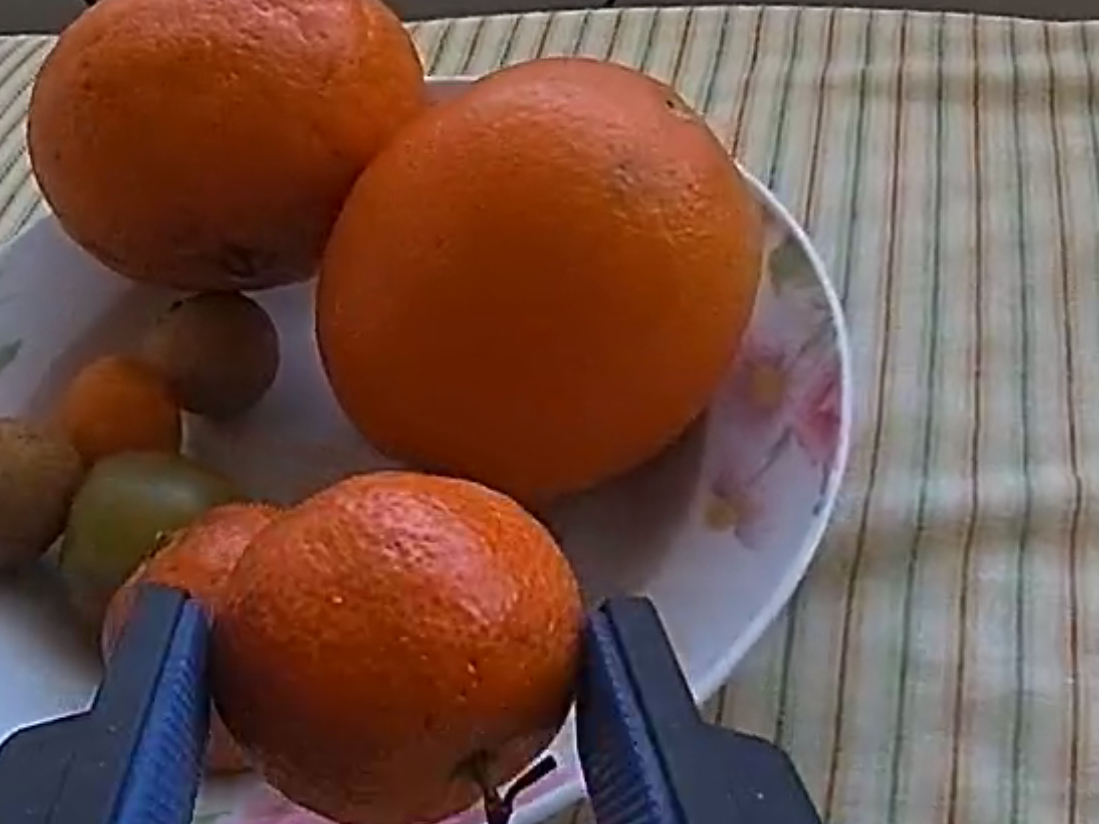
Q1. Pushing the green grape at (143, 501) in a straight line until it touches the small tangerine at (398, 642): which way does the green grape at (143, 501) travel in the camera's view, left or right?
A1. Right.

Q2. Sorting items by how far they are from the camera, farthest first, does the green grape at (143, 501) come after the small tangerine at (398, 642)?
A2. No.

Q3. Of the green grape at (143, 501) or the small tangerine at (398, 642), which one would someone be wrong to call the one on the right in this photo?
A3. The green grape.

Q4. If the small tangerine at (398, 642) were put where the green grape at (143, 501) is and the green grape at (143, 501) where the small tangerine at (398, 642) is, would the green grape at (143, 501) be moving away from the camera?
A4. No.

